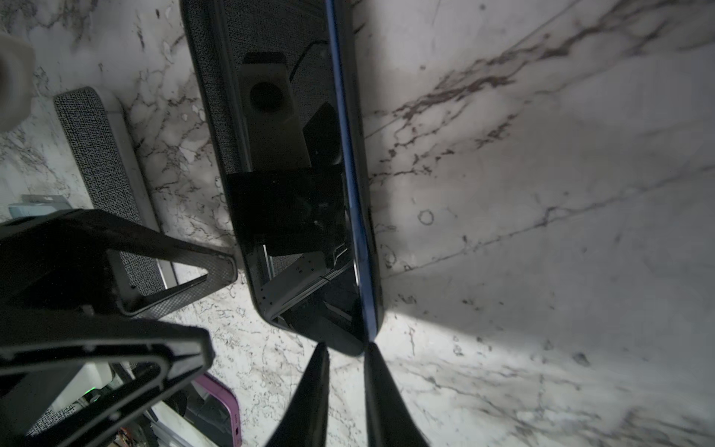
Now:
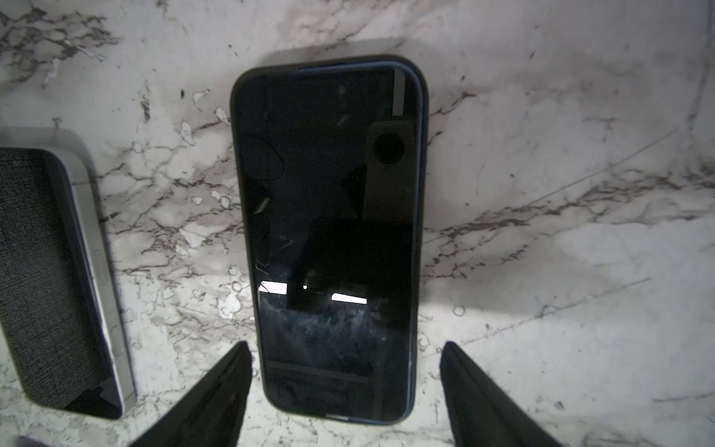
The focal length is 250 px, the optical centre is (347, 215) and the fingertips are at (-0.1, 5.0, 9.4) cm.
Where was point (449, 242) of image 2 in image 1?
[405, 126]
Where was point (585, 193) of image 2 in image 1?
[616, 4]
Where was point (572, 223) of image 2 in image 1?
[593, 65]
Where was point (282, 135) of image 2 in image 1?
[229, 33]
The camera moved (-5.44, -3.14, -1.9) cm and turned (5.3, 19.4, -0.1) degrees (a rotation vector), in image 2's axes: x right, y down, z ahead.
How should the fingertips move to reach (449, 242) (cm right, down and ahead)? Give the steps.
In image 1: (405, 126)
Lens distortion: small
With the camera's turn undone = (405, 126) rotated by (-5.3, -19.4, 0.1) degrees = (319, 153)
Disparity in x = 319 - 449 = -130 px
Pixels from centre = 319 - 347 = -28 px
Depth = (focal length * move right - pixels from centre * move ahead) / disparity = (250 * (-5.44) - (-28) * (-1.9)) / (-130) = (-1360 - 53.2) / (-130) = -1413.2 / (-130) = 10.9 cm
Right of the camera = (x - centre x) * depth / focal length = (449 - 347) * 10.9 / 250 = 4.4 cm
Down from the camera = (y - centre y) * depth / focal length = (242 - 215) * 10.9 / 250 = 1.2 cm
From the fingertips = (right, down, depth) - fingertips = (4.4, 1.2, 10.9) - (-0.1, 5.0, 9.4) = (4.5, -3.8, 1.5) cm
Between the fingers? no
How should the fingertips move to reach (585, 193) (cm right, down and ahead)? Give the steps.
In image 1: (616, 4)
Lens distortion: small
With the camera's turn undone = (616, 4) rotated by (-5.3, -19.4, 0.1) degrees = (469, 82)
Disparity in x = 469 - 585 = -116 px
Pixels from centre = 469 - 347 = 122 px
Depth = (focal length * move right - pixels from centre * move ahead) / disparity = (250 * (-5.44) - 122 * (-1.9)) / (-116) = (-1360 - (-231.8)) / (-116) = -1128.2 / (-116) = 9.7 cm
Right of the camera = (x - centre x) * depth / focal length = (585 - 347) * 9.7 / 250 = 9.2 cm
Down from the camera = (y - centre y) * depth / focal length = (193 - 215) * 9.7 / 250 = -0.9 cm
From the fingertips = (right, down, depth) - fingertips = (9.2, -0.9, 9.7) - (-0.1, 5.0, 9.4) = (9.3, -5.9, 0.3) cm
Between the fingers? no
